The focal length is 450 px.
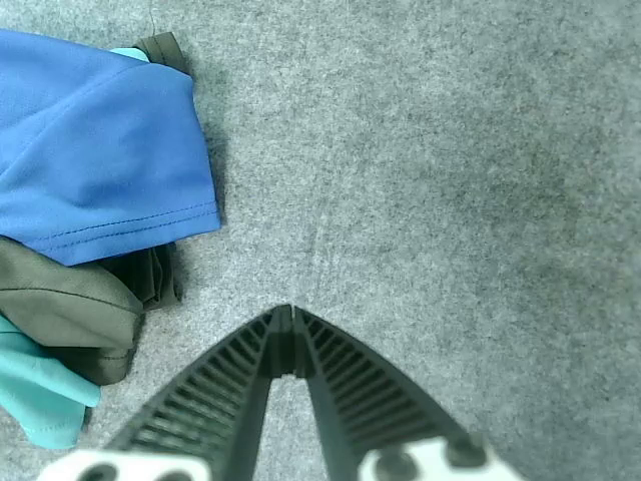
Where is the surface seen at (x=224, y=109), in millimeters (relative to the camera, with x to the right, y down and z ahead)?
(-56, -78, 270)

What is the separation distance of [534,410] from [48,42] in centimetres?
32.3

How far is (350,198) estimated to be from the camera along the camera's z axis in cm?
26.6

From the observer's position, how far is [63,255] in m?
0.22

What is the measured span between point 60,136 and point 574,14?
283mm

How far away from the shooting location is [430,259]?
0.862ft

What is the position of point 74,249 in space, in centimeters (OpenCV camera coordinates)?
(-11.7, 0.4, 21.8)

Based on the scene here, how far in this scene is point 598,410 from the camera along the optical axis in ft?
0.84

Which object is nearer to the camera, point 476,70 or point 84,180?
point 84,180

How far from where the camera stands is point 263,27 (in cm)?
26.9

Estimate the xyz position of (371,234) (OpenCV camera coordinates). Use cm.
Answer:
(3.1, -0.4, 26.5)

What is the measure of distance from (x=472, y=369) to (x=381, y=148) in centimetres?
13.8

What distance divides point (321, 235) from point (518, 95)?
138 millimetres

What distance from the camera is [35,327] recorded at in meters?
0.23

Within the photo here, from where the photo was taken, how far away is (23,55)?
22.0cm

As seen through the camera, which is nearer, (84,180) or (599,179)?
(84,180)

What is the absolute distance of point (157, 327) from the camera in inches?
10.82

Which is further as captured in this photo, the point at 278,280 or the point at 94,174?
the point at 278,280

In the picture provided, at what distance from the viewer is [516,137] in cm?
25.8

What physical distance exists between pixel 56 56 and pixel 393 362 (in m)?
0.24

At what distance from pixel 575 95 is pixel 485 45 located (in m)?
0.06
